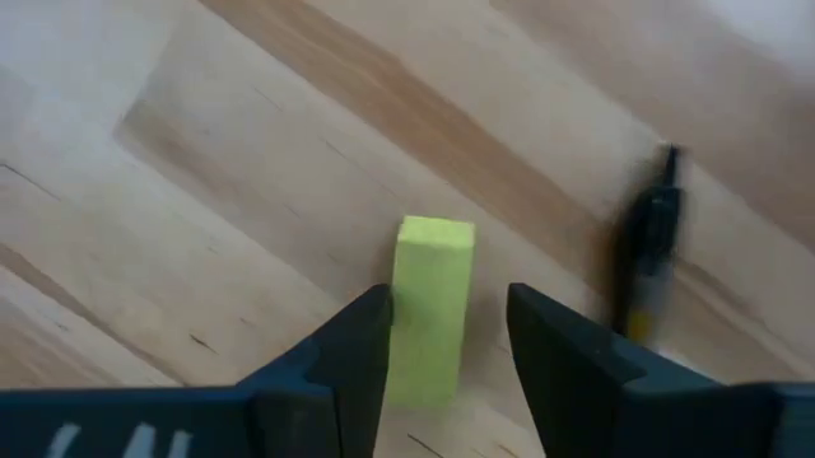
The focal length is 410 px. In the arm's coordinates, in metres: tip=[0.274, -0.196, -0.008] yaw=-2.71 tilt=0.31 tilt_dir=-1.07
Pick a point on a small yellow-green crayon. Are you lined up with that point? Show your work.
Small yellow-green crayon: pixel (431, 309)
Spot straight below the gripper: (454, 299)
Offset right in the picture: about -0.006 m
Offset up in the picture: about -0.002 m
Picture right, in the arm's axes = (cos(yaw), sin(yaw)) = (cos(-2.71), sin(-2.71)) = (-0.908, -0.418)
Picture up, in the arm's axes = (-sin(yaw), cos(yaw)) = (0.418, -0.908)
Move = offset right * picture right + offset up * picture up = -0.006 * (-0.908, -0.418) + (-0.002) * (0.418, -0.908) = (0.005, 0.004) m
Goal = tip + move = (0.274, -0.196) + (0.005, 0.004) = (0.279, -0.192) m
Length of the move = sqrt(0.005^2 + 0.004^2) = 0.006 m
Lined up (within 0.02 m)? 0.006 < 0.02, so yes
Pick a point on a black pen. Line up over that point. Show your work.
Black pen: pixel (650, 242)
Spot straight below the gripper: (454, 299)
Offset right in the picture: about 0.050 m
Offset up in the picture: about 0.015 m
Picture right, in the arm's axes = (cos(yaw), sin(yaw)) = (cos(-2.71), sin(-2.71)) = (-0.908, -0.418)
Picture up, in the arm's axes = (-sin(yaw), cos(yaw)) = (0.418, -0.908)
Move = offset right * picture right + offset up * picture up = 0.050 * (-0.908, -0.418) + 0.015 * (0.418, -0.908) = (-0.039, -0.035) m
Goal = tip + move = (0.274, -0.196) + (-0.039, -0.035) = (0.235, -0.231) m
Length of the move = sqrt((-0.039)^2 + (-0.035)^2) = 0.052 m
Lined up before the move (within 0.02 m)? 0.052 >= 0.02, so no
